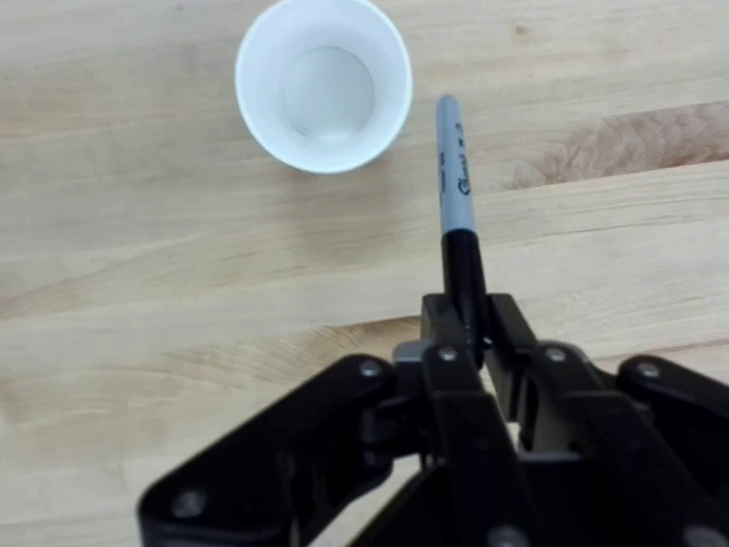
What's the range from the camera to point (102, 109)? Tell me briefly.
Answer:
38.1 cm or so.
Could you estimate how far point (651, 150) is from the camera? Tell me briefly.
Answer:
Around 40.2 cm.
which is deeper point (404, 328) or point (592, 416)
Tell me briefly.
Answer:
The more distant is point (404, 328).
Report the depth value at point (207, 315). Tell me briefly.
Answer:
41.9 cm, roughly.
